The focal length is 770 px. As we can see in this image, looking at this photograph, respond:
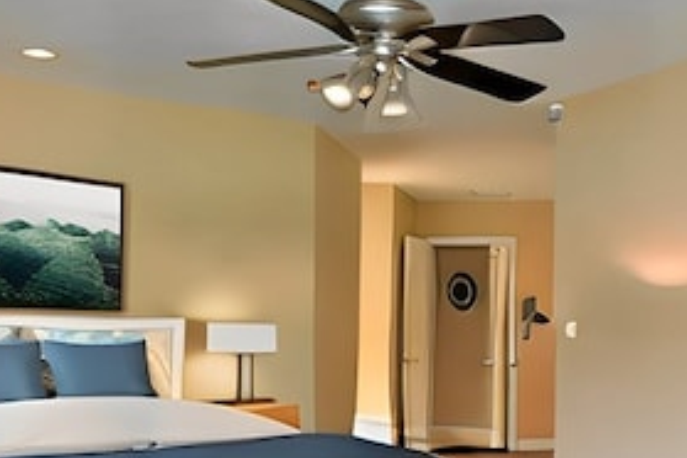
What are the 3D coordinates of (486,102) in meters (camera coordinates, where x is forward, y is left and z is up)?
(5.22, -0.97, 0.83)

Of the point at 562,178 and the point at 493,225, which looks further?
the point at 493,225

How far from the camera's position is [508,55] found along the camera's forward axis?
4.49 metres

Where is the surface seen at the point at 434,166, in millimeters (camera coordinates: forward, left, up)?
(6960, -834, 544)

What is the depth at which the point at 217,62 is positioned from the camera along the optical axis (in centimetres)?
325

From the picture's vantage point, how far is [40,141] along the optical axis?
5038 millimetres

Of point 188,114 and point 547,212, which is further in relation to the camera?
point 547,212

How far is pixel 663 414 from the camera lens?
4.50 meters

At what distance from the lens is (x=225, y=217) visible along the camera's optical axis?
554cm

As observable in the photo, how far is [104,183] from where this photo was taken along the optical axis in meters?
5.18

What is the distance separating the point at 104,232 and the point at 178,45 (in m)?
1.39

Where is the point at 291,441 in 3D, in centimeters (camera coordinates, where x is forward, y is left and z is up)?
(303, 21, -86)

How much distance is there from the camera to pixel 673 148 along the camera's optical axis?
4.70 metres

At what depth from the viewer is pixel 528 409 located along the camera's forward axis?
24.6 ft

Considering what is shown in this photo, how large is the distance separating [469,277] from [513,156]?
6.77ft

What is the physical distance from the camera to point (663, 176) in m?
4.75

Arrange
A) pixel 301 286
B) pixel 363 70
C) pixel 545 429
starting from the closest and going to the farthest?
pixel 363 70
pixel 301 286
pixel 545 429

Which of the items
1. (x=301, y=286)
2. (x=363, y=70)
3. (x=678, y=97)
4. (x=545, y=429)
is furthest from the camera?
(x=545, y=429)

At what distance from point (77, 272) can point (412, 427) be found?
4020mm

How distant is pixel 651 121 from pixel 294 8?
2.99 meters

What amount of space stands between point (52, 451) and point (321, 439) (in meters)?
1.03

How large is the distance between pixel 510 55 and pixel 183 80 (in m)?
2.01
